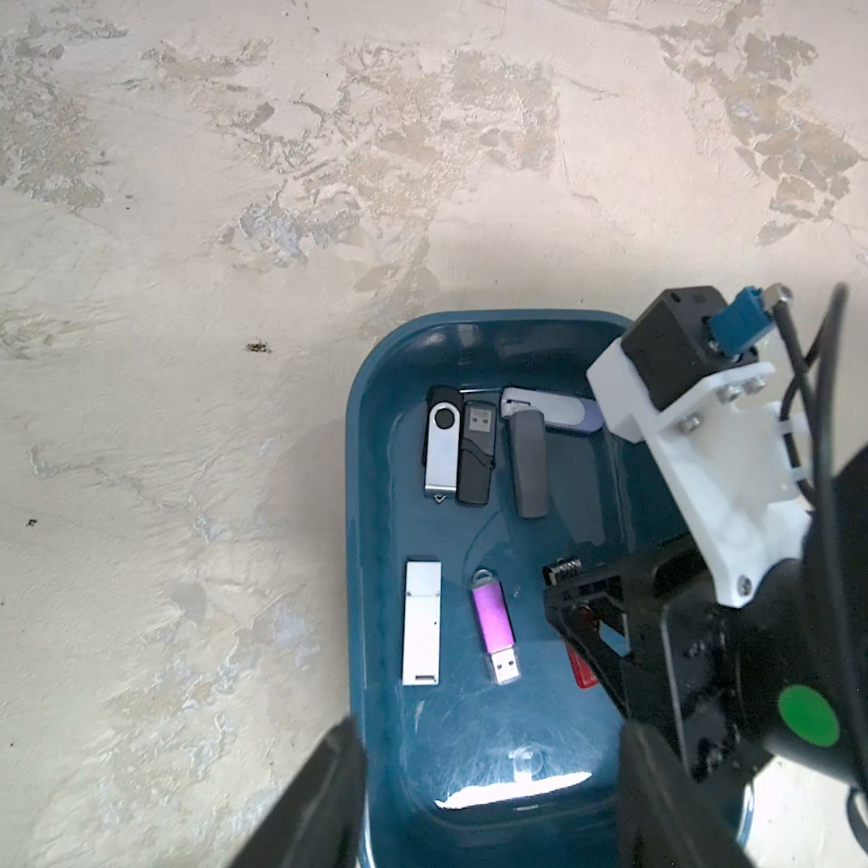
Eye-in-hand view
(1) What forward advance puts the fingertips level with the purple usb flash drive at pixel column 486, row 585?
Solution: 158mm
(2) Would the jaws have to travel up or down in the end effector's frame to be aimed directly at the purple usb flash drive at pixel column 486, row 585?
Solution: down
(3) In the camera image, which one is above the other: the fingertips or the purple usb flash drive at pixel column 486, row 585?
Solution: the purple usb flash drive at pixel column 486, row 585
